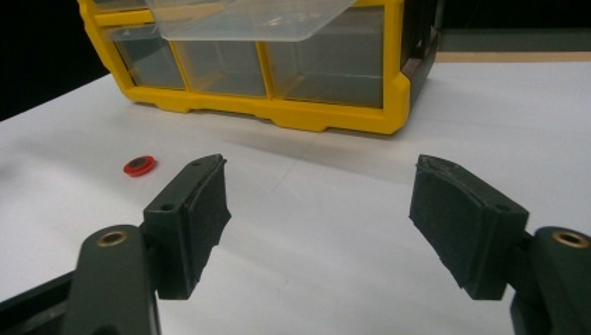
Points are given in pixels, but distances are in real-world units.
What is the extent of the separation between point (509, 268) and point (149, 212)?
0.278 feet

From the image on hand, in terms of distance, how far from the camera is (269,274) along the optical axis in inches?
7.13

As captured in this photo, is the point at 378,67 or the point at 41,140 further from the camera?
the point at 41,140

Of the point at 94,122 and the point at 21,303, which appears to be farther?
the point at 94,122

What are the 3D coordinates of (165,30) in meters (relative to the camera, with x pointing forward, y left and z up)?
(0.193, 0.083, 0.088)

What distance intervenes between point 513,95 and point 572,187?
13.6 centimetres

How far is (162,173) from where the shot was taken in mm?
285

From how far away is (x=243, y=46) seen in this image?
293 millimetres

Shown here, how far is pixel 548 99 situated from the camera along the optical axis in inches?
10.98

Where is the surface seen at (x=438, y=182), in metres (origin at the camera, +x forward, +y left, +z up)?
(0.087, -0.041, -0.004)

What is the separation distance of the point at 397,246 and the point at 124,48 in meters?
0.405

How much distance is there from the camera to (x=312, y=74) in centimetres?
27.6

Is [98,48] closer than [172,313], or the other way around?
[172,313]

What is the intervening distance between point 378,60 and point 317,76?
5.9 centimetres

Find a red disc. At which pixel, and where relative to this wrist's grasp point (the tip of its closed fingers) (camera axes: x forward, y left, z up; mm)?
(140, 165), offset (179, 158, 8)

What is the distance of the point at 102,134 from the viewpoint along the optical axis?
37.6 centimetres

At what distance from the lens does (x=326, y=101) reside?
284mm

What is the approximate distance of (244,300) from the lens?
0.170m
